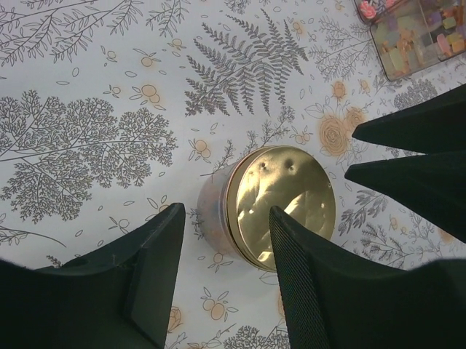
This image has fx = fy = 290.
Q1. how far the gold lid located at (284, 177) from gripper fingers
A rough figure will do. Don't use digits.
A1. six centimetres

